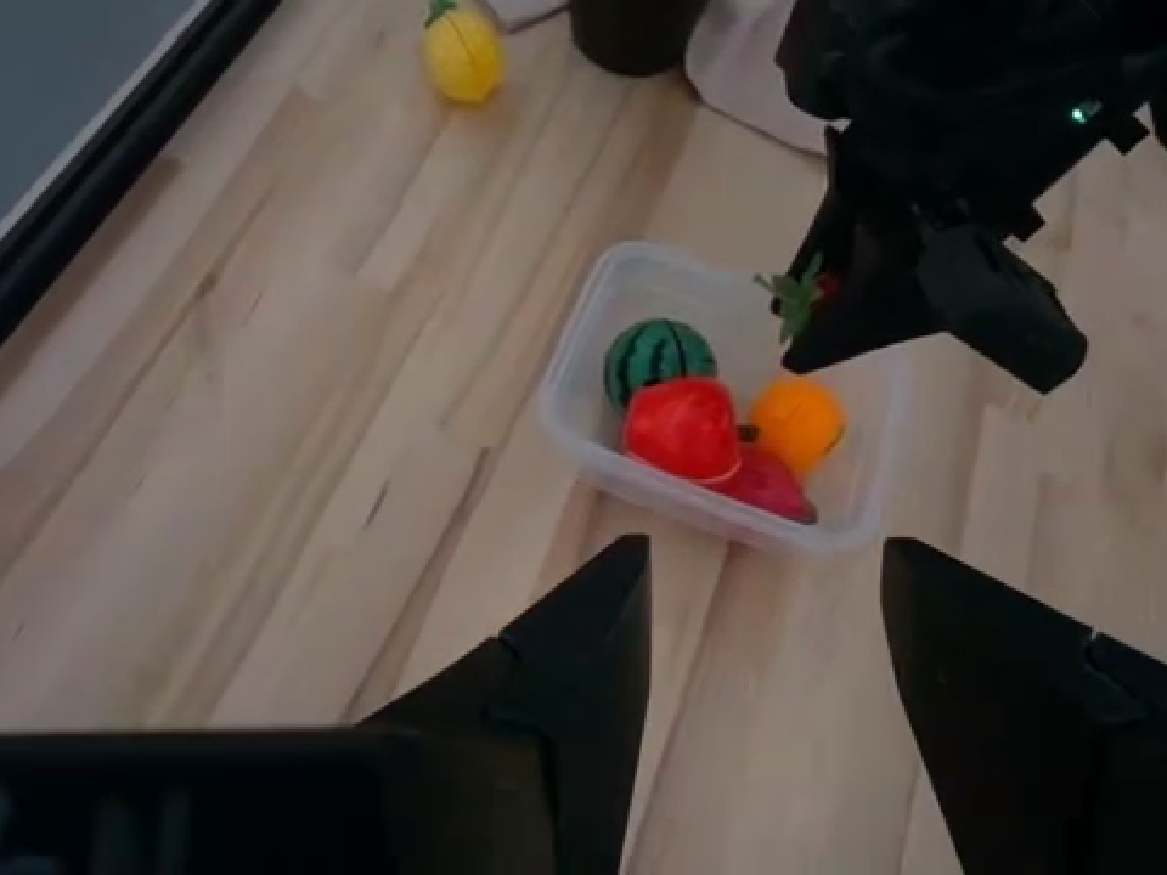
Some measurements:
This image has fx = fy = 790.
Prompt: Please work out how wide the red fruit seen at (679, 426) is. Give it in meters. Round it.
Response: around 0.06 meters

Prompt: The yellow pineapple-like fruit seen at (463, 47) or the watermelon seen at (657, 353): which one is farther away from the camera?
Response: the yellow pineapple-like fruit

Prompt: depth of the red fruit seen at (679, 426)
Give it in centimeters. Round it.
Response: around 37 centimeters

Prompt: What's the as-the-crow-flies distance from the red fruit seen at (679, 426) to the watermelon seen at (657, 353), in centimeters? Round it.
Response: around 5 centimeters

